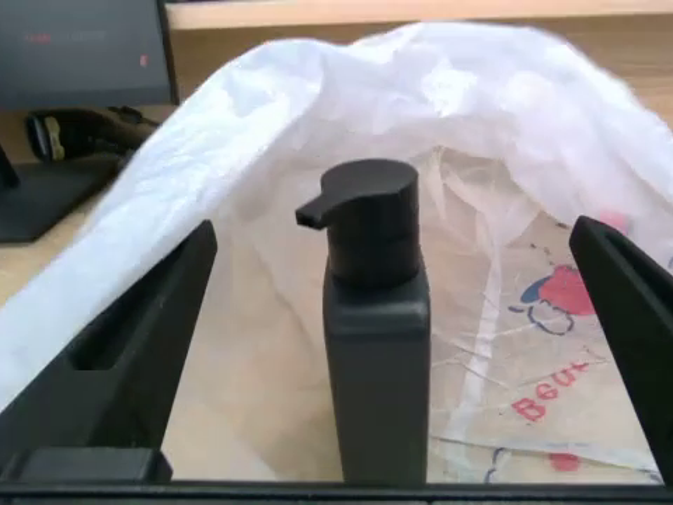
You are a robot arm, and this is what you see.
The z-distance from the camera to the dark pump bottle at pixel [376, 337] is one hundred thirty-nine millimetres.
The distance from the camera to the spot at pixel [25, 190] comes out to five hundred two millimetres.
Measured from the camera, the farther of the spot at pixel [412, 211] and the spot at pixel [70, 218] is the spot at pixel [70, 218].
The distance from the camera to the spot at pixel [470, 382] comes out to two hundred forty-five millimetres.
